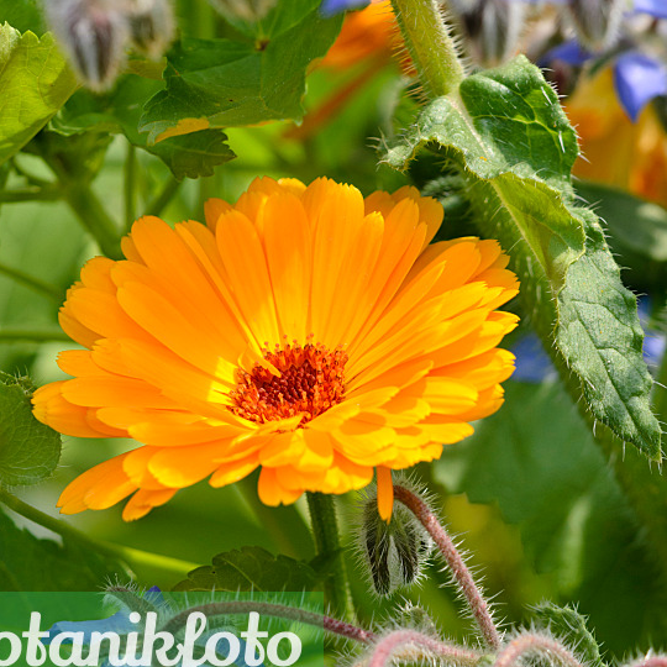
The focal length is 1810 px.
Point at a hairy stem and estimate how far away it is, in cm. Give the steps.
Position in the image: (452, 562)
Edges: (403, 486), (500, 645)
Span in the image = √((500 − 403)² + (645 − 486)²) = 186 px
Actual span ≈ 2.3 cm
Depth = focal length × actual span ÷ span in the image = 1810 × 2.3 ÷ 186 = 22.4 cm
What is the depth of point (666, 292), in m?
0.291
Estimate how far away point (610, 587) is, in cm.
27.7
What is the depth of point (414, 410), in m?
0.222
